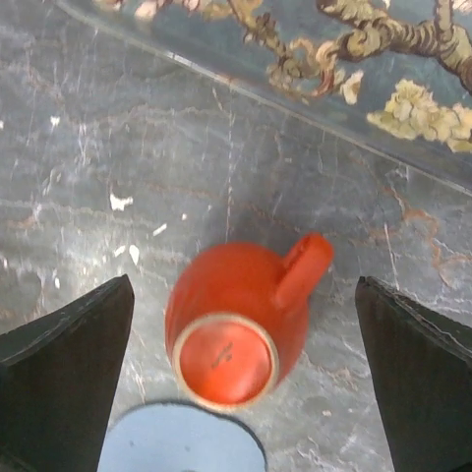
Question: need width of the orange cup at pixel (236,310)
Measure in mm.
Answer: 58 millimeters

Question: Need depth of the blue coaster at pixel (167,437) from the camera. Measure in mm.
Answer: 219 millimeters

